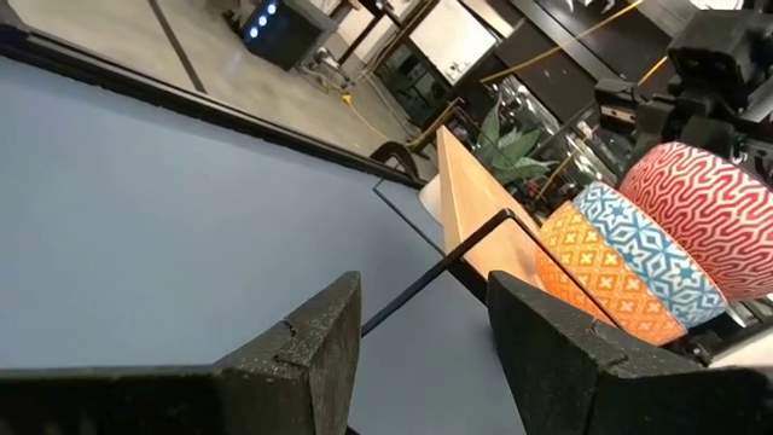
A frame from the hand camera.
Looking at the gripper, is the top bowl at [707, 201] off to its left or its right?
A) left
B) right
B

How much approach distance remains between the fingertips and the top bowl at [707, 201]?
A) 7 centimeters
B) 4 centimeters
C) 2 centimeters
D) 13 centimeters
D

